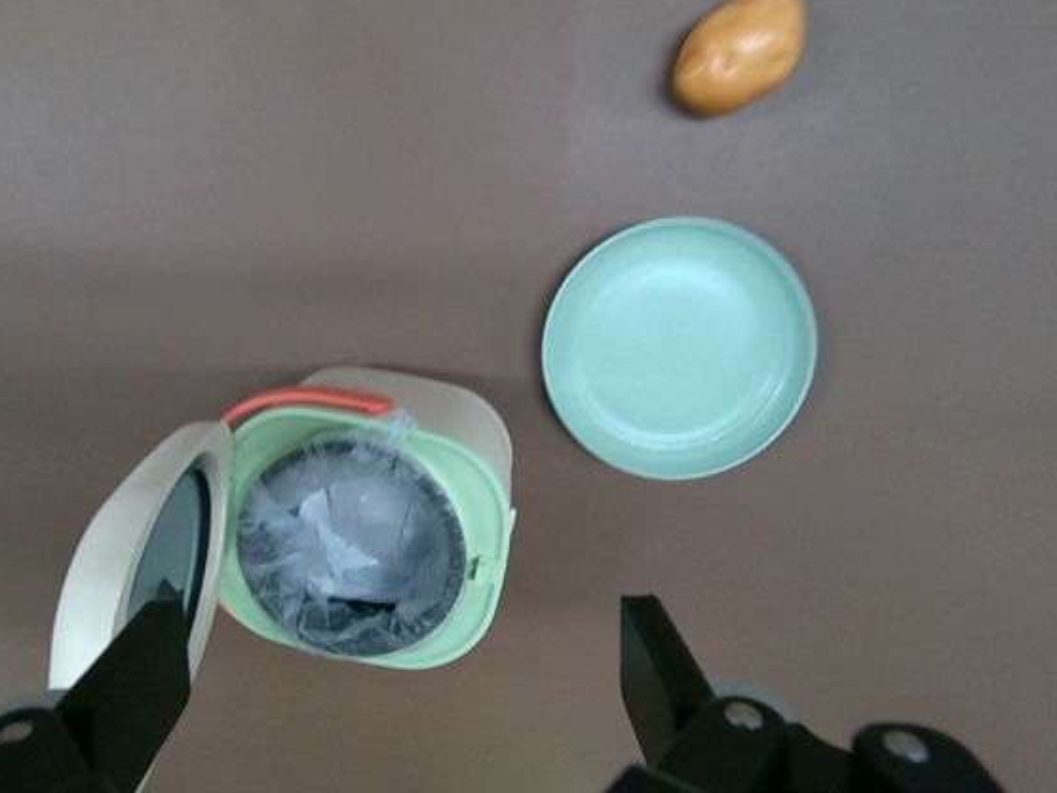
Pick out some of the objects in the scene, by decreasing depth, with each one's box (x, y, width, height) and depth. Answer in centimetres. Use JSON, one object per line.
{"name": "turquoise plate", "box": [542, 217, 275, 262], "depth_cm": 56.2}
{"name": "clear plastic bag", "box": [238, 413, 228, 243], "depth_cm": 42.6}
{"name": "small trash can", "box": [51, 367, 464, 320], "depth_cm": 42.1}

